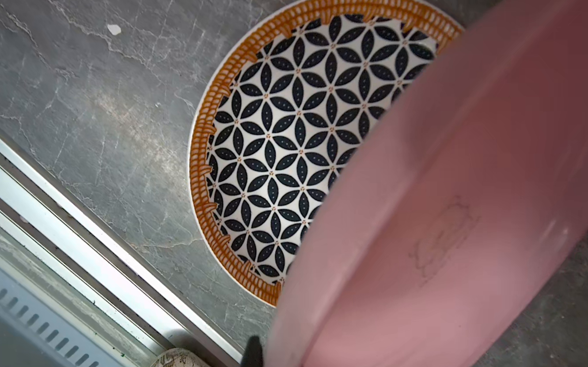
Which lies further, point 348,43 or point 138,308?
point 138,308

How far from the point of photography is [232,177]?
8.25 inches

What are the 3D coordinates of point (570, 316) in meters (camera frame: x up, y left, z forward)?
(-0.112, -0.245, 0.292)

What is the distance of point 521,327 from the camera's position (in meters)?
0.291

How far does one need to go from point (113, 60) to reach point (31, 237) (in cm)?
15.6

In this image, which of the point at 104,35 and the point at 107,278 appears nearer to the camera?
the point at 104,35

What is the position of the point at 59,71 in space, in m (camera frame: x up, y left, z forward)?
(0.074, 0.166, 0.196)

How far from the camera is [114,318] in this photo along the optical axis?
25.1 cm

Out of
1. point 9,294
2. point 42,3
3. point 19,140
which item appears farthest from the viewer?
point 9,294

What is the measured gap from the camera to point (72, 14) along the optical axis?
0.615 ft

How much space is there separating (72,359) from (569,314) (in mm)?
453

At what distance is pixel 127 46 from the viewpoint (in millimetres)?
196

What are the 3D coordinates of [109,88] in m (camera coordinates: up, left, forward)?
(0.064, 0.133, 0.202)

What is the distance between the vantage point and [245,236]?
0.715ft

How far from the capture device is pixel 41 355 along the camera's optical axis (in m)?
0.252

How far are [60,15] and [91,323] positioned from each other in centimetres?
23.3

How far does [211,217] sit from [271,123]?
0.074m

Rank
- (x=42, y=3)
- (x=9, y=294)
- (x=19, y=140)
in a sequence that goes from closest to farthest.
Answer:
(x=42, y=3), (x=19, y=140), (x=9, y=294)

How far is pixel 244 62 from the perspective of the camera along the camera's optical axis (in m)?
0.176

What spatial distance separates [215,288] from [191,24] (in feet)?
0.638

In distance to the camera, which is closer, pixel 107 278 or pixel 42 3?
pixel 42 3

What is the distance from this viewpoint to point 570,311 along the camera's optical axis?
0.290 m

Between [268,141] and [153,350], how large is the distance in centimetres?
21.3
